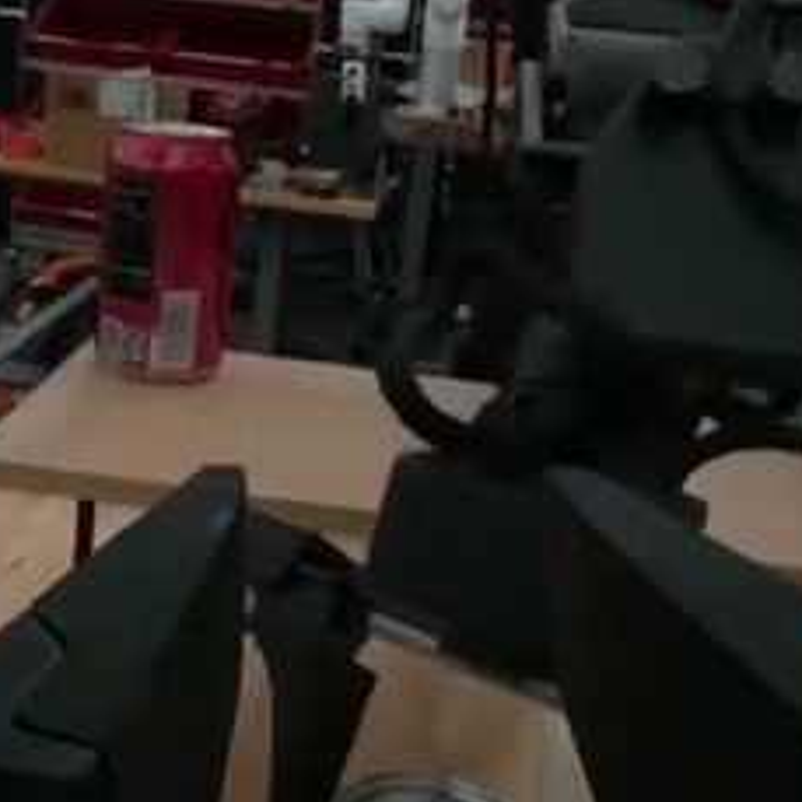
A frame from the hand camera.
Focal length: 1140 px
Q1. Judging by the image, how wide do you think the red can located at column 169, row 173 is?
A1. 64 mm

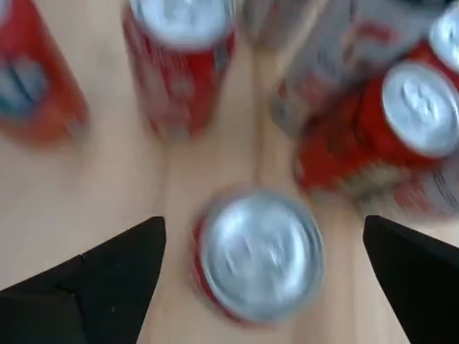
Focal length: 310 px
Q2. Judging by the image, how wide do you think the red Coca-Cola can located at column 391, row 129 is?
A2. 64 mm

